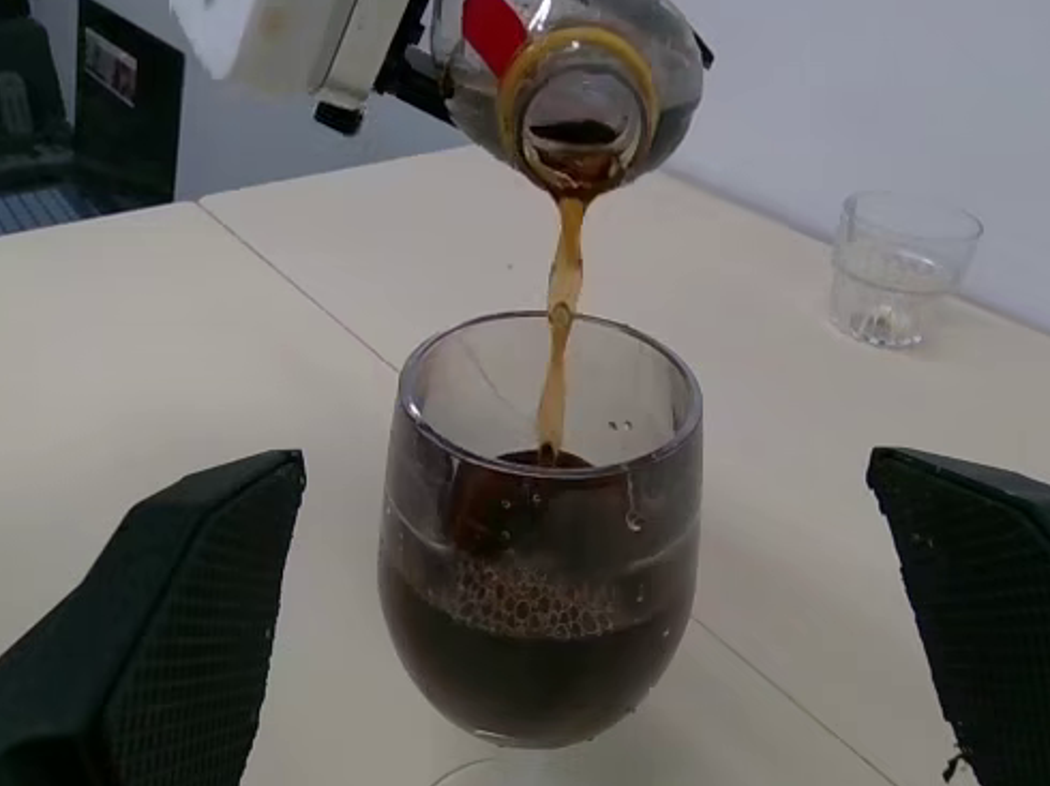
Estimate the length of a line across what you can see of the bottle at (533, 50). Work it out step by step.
True size ≈ 5.0 cm
Edges: (436, 2), (687, 127)
Size in the image = √((687 − 436)² + (127 − 2)²) = 280 px
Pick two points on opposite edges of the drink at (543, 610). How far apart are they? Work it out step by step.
True size ≈ 6.4 cm
Edges: (382, 593), (684, 625)
Size in the image = √((684 − 382)² + (625 − 593)²) = 304 px
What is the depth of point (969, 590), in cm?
8.2
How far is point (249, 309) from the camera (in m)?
0.532
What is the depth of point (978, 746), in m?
0.081
